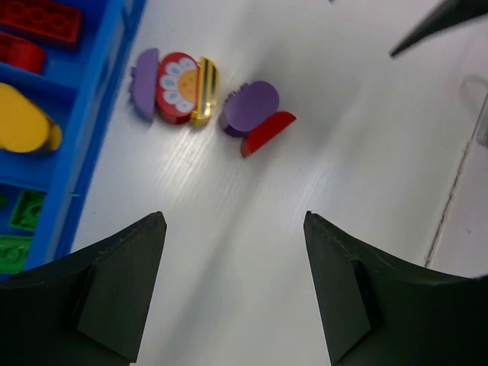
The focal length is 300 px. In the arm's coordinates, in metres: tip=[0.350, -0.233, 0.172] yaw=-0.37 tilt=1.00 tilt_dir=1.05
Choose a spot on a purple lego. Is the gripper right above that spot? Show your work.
Purple lego: at (248, 107)
Going straight down, the gripper lands at: (203, 218)
Gap right in the picture ≈ 0.040 m
Gap up in the picture ≈ 0.110 m
Picture right, in the arm's axes = (cos(yaw), sin(yaw)) = (cos(-0.37), sin(-0.37)) = (0.932, -0.362)
Picture up, in the arm's axes = (-sin(yaw), cos(yaw)) = (0.362, 0.932)
Move = gap right × picture right + gap up × picture up = 0.040 × (0.932, -0.362) + 0.110 × (0.362, 0.932) = (0.077, 0.088) m
Goal = tip + move = (0.350, -0.233) + (0.077, 0.088) = (0.427, -0.145) m
Length of the move = √(0.077² + 0.088²) = 0.117 m
Lined up (within 0.02 m)? 0.117 ≥ 0.02, so no
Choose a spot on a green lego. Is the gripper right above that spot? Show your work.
Green lego: at (14, 247)
Going straight down, the gripper lands at: (203, 218)
Gap right in the picture ≈ -0.163 m
Gap up in the picture ≈ -0.024 m
Picture right, in the arm's axes = (cos(yaw), sin(yaw)) = (cos(-0.37), sin(-0.37)) = (0.932, -0.362)
Picture up, in the arm's axes = (-sin(yaw), cos(yaw)) = (0.362, 0.932)
Move = gap right × picture right + gap up × picture up = -0.163 × (0.932, -0.362) + (-0.024) × (0.362, 0.932) = (-0.161, 0.037) m
Goal = tip + move = (0.350, -0.233) + (-0.161, 0.037) = (0.189, -0.196) m
Length of the move = √((-0.161)² + 0.037²) = 0.165 m
Lined up (within 0.02 m)? 0.165 ≥ 0.02, so no
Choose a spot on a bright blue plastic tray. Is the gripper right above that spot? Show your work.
Bright blue plastic tray: at (66, 94)
Going straight down, the gripper lands at: (203, 218)
Gap right in the picture ≈ -0.118 m
Gap up in the picture ≈ 0.102 m
Picture right, in the arm's axes = (cos(yaw), sin(yaw)) = (cos(-0.37), sin(-0.37)) = (0.932, -0.362)
Picture up, in the arm's axes = (-sin(yaw), cos(yaw)) = (0.362, 0.932)
Move = gap right × picture right + gap up × picture up = -0.118 × (0.932, -0.362) + 0.102 × (0.362, 0.932) = (-0.073, 0.138) m
Goal = tip + move = (0.350, -0.233) + (-0.073, 0.138) = (0.277, -0.095) m
Length of the move = √((-0.073)² + 0.138²) = 0.156 m
Lined up (within 0.02 m)? 0.156 ≥ 0.02, so no
